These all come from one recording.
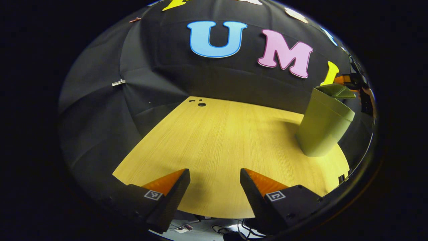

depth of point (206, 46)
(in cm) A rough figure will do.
45 cm

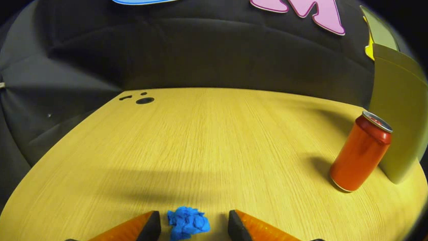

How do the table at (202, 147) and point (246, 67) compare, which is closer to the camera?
The table at (202, 147)

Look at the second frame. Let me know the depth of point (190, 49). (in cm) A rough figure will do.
43 cm

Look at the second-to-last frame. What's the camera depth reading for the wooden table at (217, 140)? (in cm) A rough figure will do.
41 cm

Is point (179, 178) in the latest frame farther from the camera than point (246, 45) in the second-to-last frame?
No

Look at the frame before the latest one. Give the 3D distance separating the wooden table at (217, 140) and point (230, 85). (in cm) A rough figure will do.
42 cm

